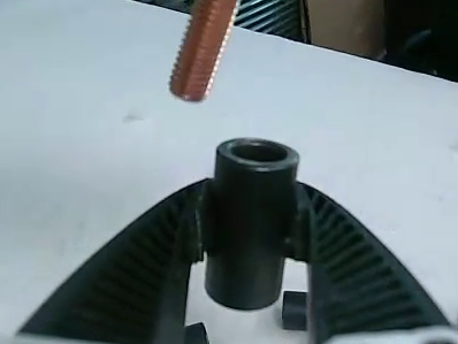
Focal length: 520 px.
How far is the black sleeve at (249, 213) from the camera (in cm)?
12.6
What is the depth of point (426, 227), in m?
0.297
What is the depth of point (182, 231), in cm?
10.9
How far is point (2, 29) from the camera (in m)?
0.586
